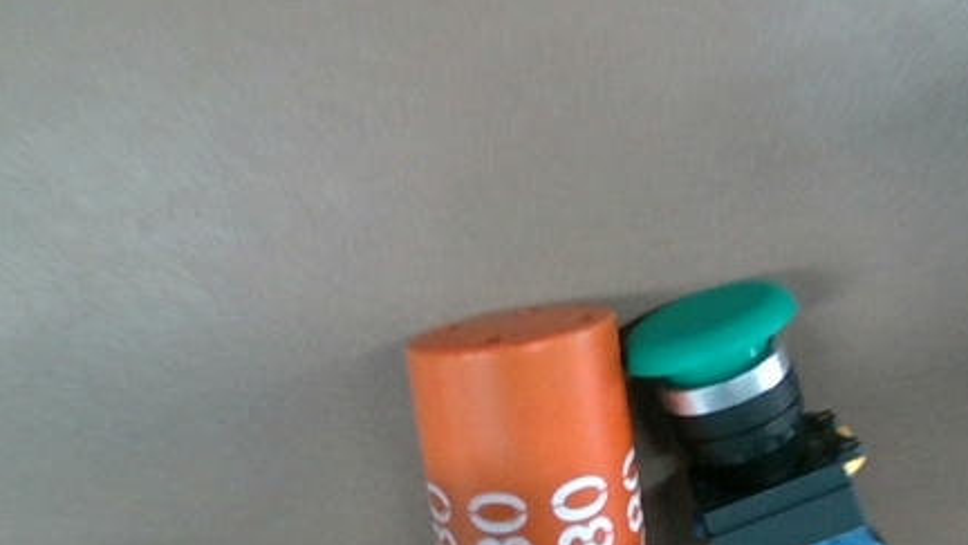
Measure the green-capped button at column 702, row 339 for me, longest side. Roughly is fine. 0.04 metres
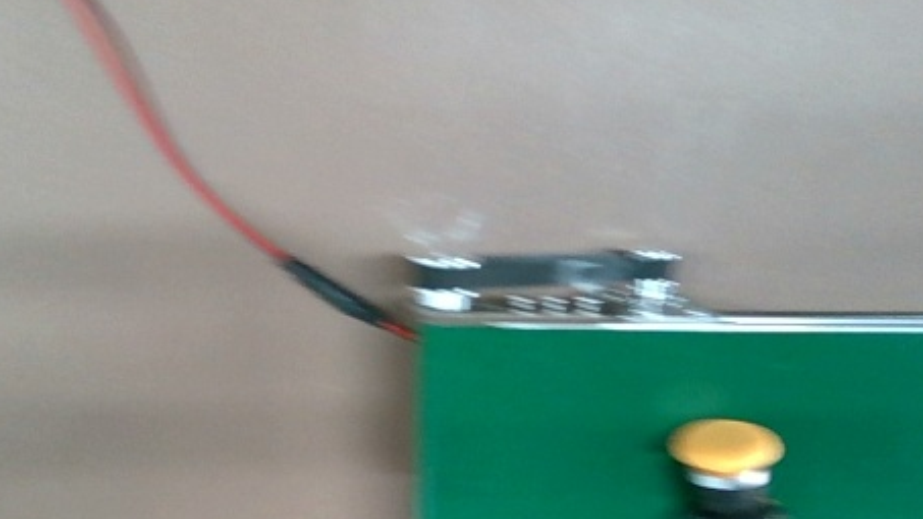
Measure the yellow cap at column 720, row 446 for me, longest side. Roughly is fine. 0.05 metres
